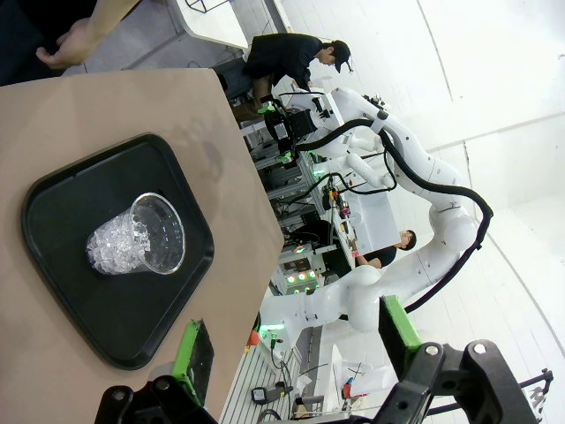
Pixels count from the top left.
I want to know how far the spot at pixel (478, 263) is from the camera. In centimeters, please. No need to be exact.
344cm
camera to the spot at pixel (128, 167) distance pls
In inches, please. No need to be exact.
18in
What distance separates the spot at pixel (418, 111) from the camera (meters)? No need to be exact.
3.62m
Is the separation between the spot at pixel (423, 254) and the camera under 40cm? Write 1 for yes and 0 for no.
0
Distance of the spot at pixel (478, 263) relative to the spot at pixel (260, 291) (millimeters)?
3583mm
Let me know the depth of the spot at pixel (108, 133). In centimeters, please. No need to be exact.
41cm
